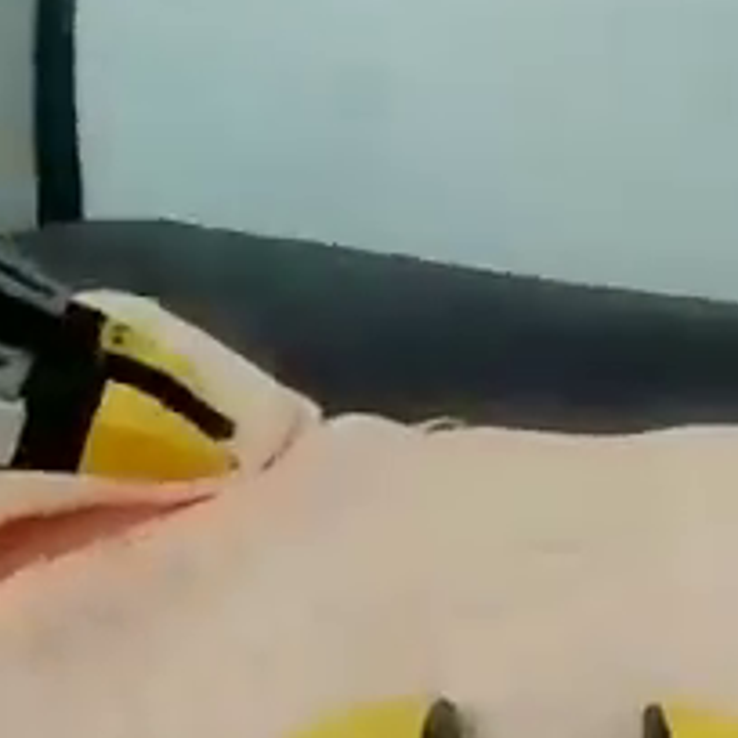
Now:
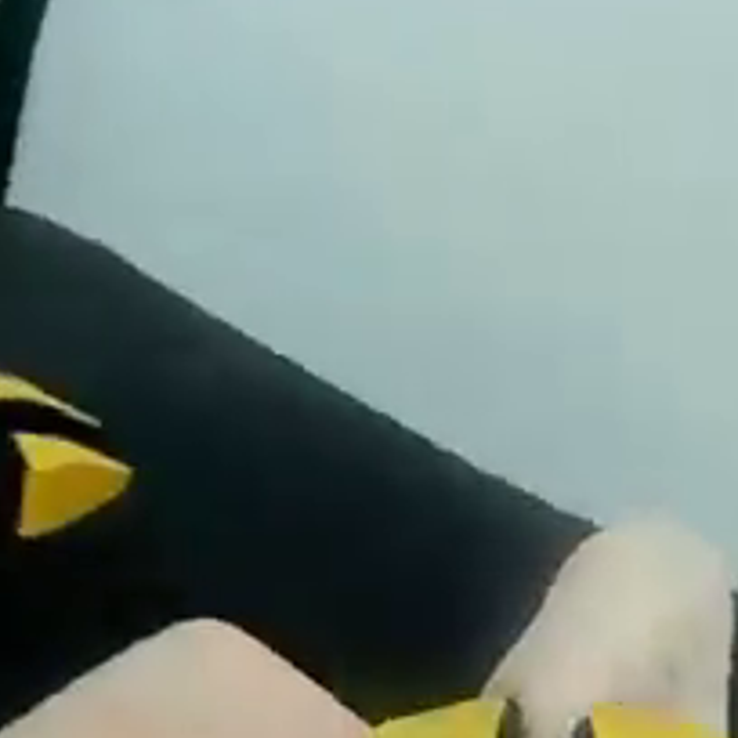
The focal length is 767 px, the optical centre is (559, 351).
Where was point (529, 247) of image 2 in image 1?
[456, 63]
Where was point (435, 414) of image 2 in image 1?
[430, 242]
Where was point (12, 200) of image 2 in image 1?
[90, 213]
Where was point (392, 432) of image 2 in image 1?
[389, 264]
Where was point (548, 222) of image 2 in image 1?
[463, 36]
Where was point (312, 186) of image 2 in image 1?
[291, 95]
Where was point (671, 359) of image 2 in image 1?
[597, 106]
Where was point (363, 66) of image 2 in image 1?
out of view
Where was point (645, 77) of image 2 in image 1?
out of view
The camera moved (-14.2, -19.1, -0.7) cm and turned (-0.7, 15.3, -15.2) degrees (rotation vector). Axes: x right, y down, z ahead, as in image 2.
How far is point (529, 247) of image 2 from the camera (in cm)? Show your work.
In image 1: (456, 63)
Lens distortion: too large to triangulate
Depth by eye ≈ 53.6 cm
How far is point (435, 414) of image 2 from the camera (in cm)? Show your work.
In image 1: (430, 242)
Lens distortion: small
With the camera's turn undone = (430, 242) rotated by (0.7, -15.3, 15.2) degrees = (245, 162)
Shift in y = 162 - 414 = -252 px
Pixels from centre = 162 - 351 = -189 px
Depth = (focal length · move down - pixels from centre · move ahead) / shift = (767 · (-19.1) - (-189) · (-0.7)) / (-252) = (-14649.7 - 132.3) / (-252) = -14782 / (-252) = 58.7 cm
